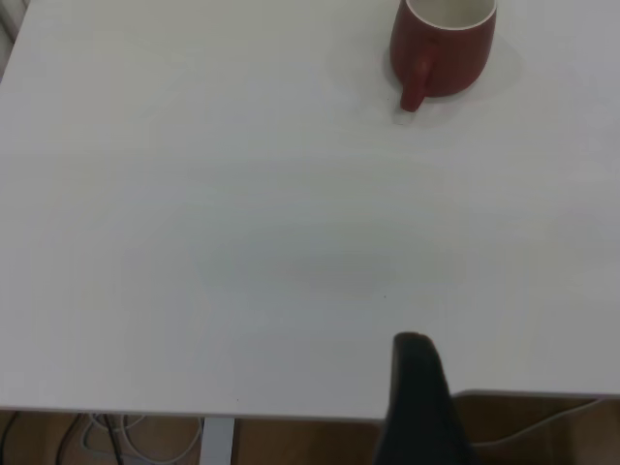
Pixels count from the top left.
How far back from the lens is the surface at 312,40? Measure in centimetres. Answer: approx. 60.1 centimeters
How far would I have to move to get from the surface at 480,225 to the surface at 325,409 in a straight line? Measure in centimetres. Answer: approx. 20.3 centimeters
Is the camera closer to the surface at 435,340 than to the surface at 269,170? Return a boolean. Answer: true
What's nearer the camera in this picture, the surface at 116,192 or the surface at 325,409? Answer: the surface at 325,409
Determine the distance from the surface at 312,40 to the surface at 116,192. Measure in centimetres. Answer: approx. 24.6 centimeters
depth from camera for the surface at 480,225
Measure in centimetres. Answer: approx. 50.8 centimeters
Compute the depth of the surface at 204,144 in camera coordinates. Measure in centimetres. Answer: approx. 55.0 centimeters
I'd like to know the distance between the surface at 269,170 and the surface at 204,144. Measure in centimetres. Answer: approx. 6.8 centimeters
